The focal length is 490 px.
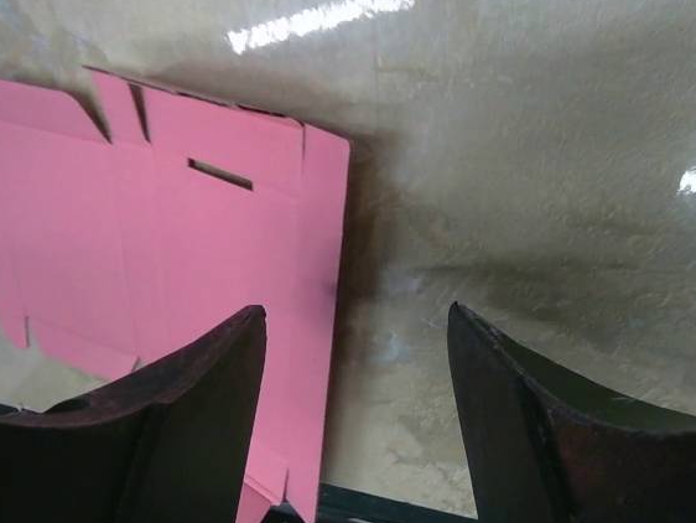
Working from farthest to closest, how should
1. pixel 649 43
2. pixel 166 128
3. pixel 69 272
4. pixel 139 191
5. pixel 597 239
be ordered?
pixel 69 272, pixel 139 191, pixel 166 128, pixel 597 239, pixel 649 43

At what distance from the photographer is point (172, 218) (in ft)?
0.690

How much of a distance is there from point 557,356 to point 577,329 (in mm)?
12

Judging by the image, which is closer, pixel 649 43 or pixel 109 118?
pixel 649 43

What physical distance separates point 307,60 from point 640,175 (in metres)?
0.102

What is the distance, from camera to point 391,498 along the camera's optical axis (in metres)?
0.217

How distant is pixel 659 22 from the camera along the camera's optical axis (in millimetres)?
108

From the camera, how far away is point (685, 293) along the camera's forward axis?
0.128 m

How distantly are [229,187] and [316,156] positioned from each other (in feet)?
0.163

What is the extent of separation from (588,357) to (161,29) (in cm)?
18.3

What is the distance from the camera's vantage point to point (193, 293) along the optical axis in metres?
0.223

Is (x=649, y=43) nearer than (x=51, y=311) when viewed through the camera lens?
Yes

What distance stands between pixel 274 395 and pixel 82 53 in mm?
162

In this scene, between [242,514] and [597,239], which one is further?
[242,514]

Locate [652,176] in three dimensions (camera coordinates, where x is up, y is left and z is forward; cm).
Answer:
(2.2, -7.8, 12.1)

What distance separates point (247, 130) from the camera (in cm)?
16.5

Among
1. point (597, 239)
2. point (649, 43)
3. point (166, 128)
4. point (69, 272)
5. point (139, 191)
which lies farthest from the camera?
point (69, 272)

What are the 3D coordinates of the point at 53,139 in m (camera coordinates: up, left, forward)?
(0.056, 0.134, 0.223)

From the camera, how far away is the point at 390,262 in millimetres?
168

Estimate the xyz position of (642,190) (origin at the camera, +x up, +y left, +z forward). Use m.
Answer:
(0.018, -0.076, 0.123)

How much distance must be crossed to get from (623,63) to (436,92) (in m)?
0.048

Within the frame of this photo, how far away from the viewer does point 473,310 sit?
0.526 ft

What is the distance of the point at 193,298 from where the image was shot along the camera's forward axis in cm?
22.4
